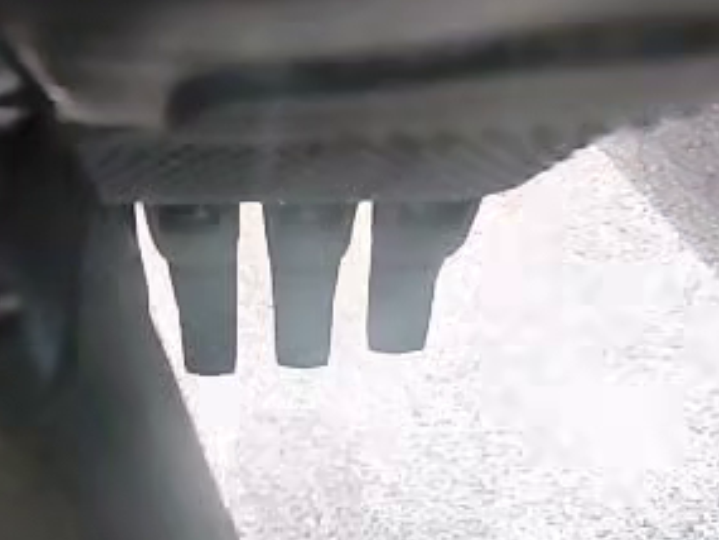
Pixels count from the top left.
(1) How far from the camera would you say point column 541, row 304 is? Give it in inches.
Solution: 26.3
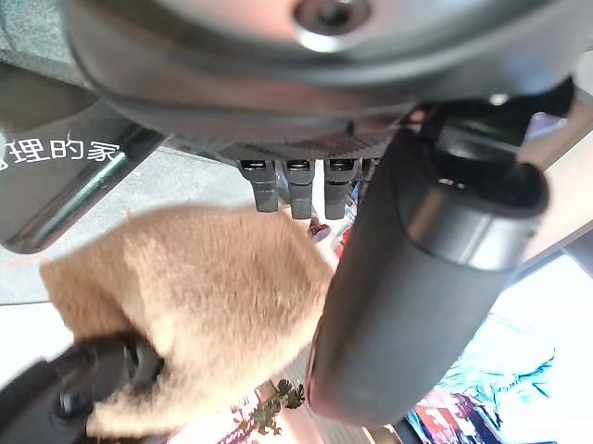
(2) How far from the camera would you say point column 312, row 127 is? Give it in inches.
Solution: 2.4
